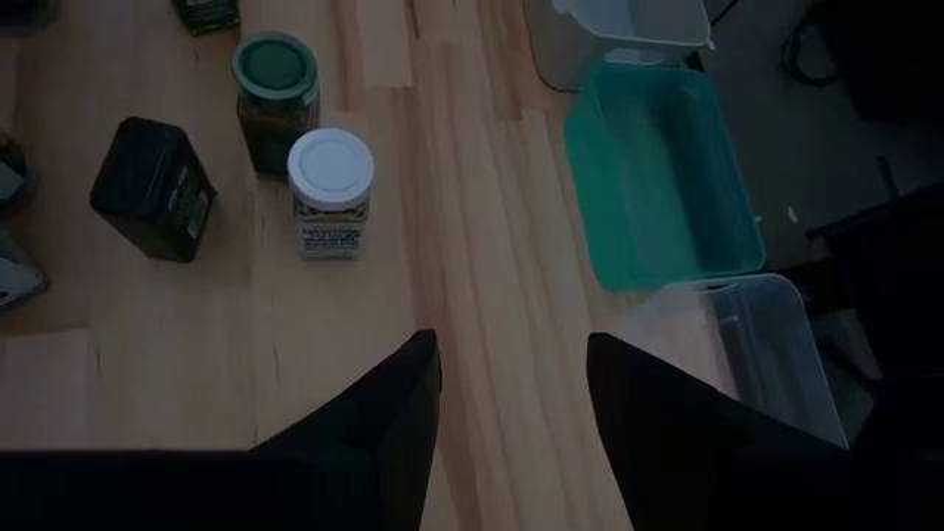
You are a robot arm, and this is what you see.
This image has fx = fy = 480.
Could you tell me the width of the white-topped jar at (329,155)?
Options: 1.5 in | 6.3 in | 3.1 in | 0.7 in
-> 1.5 in
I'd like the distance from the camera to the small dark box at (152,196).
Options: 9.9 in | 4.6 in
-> 9.9 in
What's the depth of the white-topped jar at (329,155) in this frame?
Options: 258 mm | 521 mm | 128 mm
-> 258 mm
